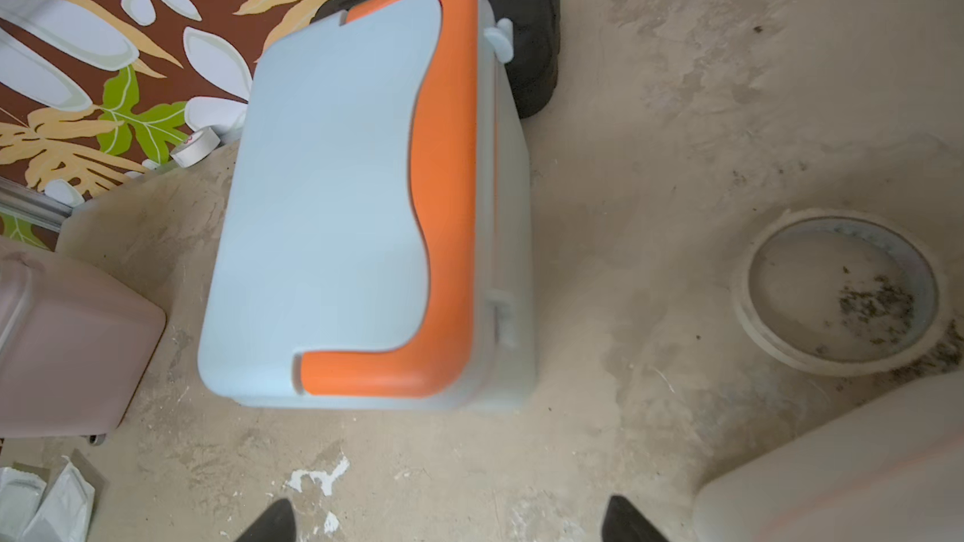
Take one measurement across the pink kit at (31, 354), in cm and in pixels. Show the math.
Real size ≈ 17.4 cm
Edge pixels: (31, 247), (31, 437)
Apparent size = 437 − 247 = 190 px
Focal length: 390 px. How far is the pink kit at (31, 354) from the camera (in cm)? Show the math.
Distance from the camera = focal length × real size ÷ apparent size = 390 × 17.4 ÷ 190 = 35.7 cm
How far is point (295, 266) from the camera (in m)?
0.185
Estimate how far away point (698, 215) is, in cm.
26.8
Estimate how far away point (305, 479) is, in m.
0.335
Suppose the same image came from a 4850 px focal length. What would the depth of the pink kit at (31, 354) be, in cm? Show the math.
Distance from the camera = focal length × real size ÷ apparent size = 4850 × 17.4 ÷ 190 = 444.2 cm
